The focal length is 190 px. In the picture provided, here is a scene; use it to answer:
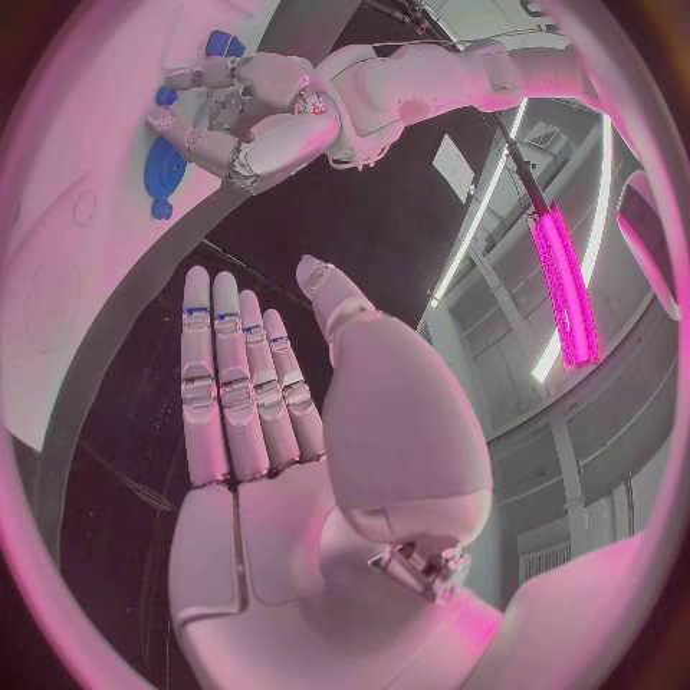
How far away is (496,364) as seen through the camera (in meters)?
2.053

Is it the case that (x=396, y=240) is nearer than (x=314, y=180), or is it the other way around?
(x=314, y=180)

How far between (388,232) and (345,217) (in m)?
0.230

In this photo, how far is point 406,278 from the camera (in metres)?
1.005

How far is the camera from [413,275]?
1008 mm

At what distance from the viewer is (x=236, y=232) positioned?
73.9 centimetres

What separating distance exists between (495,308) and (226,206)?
9.871 feet

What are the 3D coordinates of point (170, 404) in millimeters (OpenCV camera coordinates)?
(-590, 169, 520)

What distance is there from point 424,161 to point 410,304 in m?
0.647

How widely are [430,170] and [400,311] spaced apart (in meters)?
0.662

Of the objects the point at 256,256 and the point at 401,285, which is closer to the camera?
the point at 256,256

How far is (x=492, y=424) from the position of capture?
189.9 cm

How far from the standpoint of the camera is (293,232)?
800 millimetres

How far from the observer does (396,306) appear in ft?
3.457

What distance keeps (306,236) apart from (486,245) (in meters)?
3.168

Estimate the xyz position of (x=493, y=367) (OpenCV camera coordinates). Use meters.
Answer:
(2.082, 0.241, 2.085)

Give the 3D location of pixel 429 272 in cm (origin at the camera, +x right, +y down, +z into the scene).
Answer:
(53.1, -33.7, 102.3)

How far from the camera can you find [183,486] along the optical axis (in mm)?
474

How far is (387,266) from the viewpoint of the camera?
3.148 feet

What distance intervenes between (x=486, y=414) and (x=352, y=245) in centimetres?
241.6

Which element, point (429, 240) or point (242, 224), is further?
point (429, 240)
